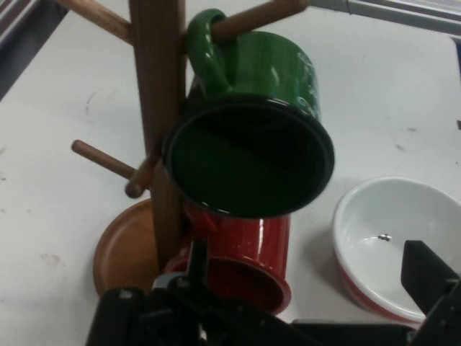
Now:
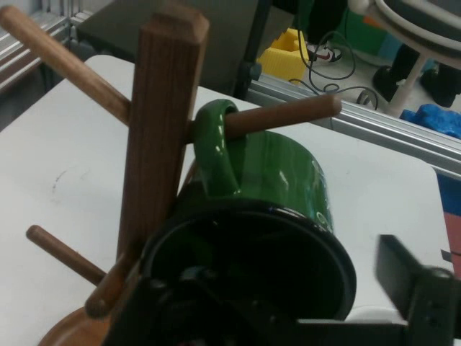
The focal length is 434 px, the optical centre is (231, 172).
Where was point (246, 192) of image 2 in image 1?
[238, 88]
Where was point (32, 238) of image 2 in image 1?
[76, 150]
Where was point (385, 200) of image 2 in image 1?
[402, 80]
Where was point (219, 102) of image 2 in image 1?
[205, 13]
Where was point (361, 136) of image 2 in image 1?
[380, 16]
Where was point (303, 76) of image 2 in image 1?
out of view
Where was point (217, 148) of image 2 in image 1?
[207, 54]
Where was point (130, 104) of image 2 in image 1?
[129, 25]
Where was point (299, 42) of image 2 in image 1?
out of view
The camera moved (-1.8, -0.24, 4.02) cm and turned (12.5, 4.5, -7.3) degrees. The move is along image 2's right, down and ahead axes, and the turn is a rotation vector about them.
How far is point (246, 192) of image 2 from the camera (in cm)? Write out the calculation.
Match in image 1: (238, 88)
Lens distortion: small
With the camera's turn undone = (238, 88) rotated by (-12.5, -4.5, 7.3) degrees = (208, 183)
Parallax in x = 208 - 246 = -38 px
Pixels from centre = 208 - 231 = -23 px
Depth = (focal length × move right - pixels from centre × move ahead) / parallax = (434 × (-1.8) - (-23) × 4.02) / (-38) = (-781.2 - (-92.46)) / (-38) = -688.74 / (-38) = 18.1 cm
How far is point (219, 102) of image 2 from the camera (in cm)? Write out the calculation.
Match in image 1: (205, 13)
Lens distortion: small
With the camera's turn undone = (205, 13) rotated by (-12.5, -4.5, 7.3) degrees = (187, 109)
Parallax in x = 187 - 219 = -32 px
Pixels from centre = 187 - 231 = -44 px
Depth = (focal length × move right - pixels from centre × move ahead) / parallax = (434 × (-1.8) - (-44) × 4.02) / (-32) = (-781.2 - (-176.88)) / (-32) = -604.32 / (-32) = 18.9 cm
